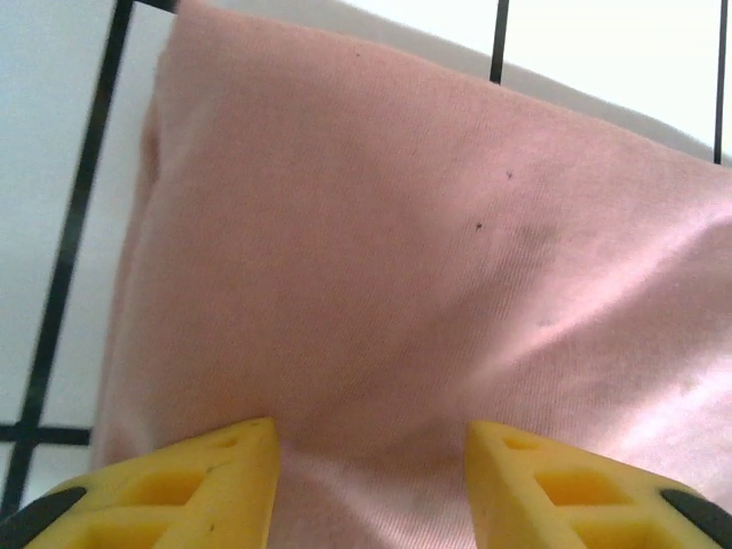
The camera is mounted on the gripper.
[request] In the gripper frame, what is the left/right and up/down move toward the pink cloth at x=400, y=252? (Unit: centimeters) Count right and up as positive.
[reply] [0.7, 3.0]
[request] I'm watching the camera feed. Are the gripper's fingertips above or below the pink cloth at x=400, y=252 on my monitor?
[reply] below
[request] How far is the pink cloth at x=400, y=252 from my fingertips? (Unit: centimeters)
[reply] 4.3
